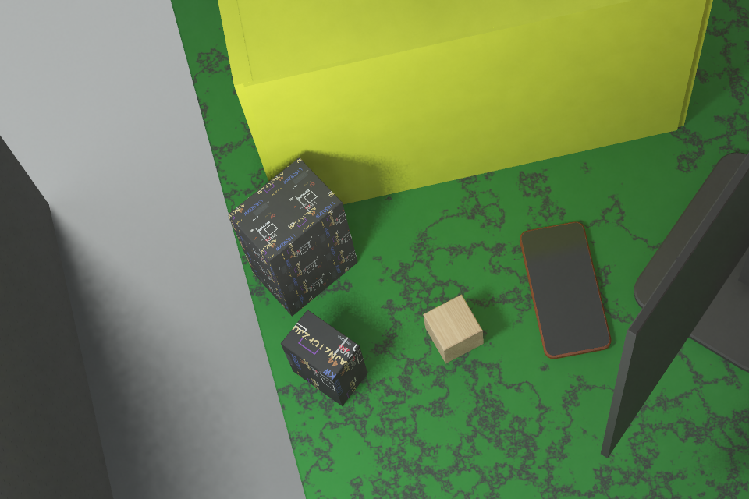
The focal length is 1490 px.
From the camera, how far is the surface at <299, 175> in centimetres? No need to be exact. Write numbers in words.
One hundred fifty-three centimetres.

Quick one: depth of the phone at <565, 290> in centimetres? No need to be exact. Write numbers in words.
One hundred sixty-three centimetres.

In terms of distance to the camera, which is greater: the surface at <264, 389> or the surface at <509, 51>?
The surface at <264, 389>.

Could you tell me how far apart the phone at <565, 290> and the surface at <404, 151> really are in centimetres? No need to be exact. Write numbers in words.
Twenty-three centimetres.

